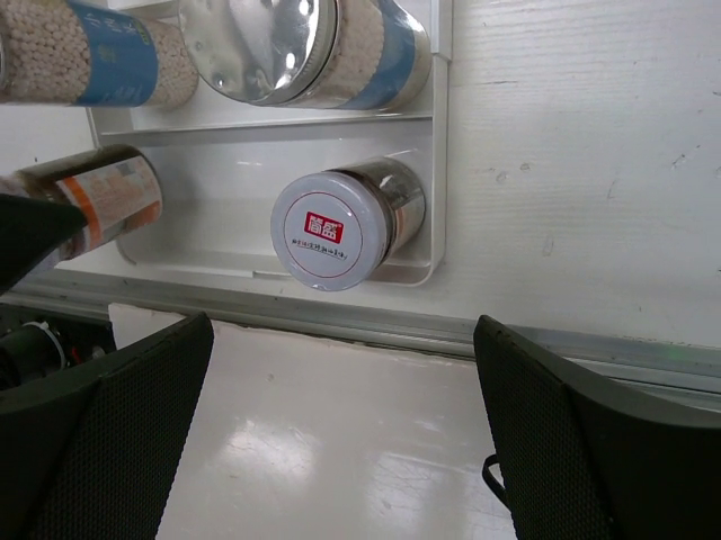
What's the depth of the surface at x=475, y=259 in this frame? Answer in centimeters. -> approx. 29.8 cm
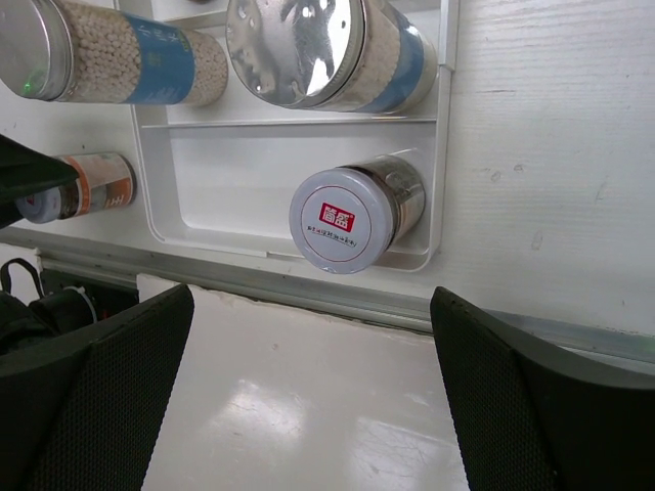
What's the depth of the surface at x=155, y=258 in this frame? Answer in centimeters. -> approx. 46.0 cm
